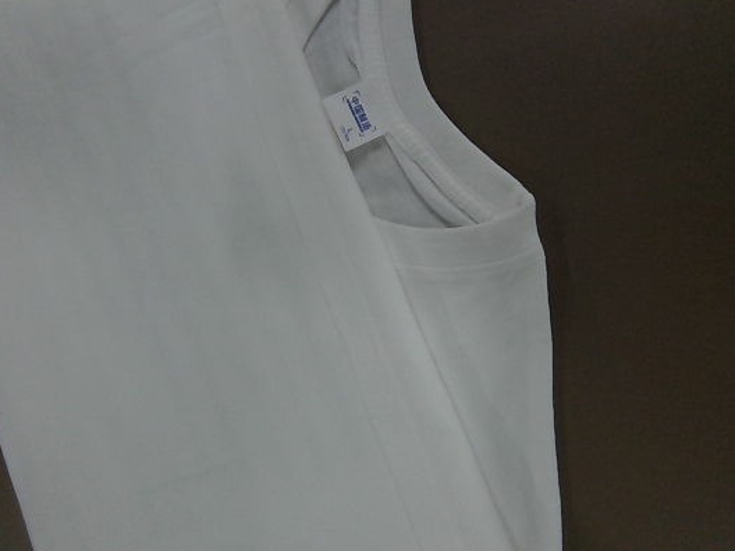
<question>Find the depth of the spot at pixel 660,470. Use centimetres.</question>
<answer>Estimated at 29.4 cm.</answer>
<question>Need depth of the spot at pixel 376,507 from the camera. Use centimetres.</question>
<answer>33.9 cm from the camera.</answer>
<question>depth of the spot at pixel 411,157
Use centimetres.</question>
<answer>Roughly 32.4 cm from the viewpoint.</answer>
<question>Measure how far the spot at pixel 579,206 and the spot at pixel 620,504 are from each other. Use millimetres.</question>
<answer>Estimated: 142 mm.</answer>
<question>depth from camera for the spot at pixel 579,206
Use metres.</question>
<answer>That's 0.301 m.</answer>
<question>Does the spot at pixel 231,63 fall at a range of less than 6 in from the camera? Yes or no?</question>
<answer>No</answer>
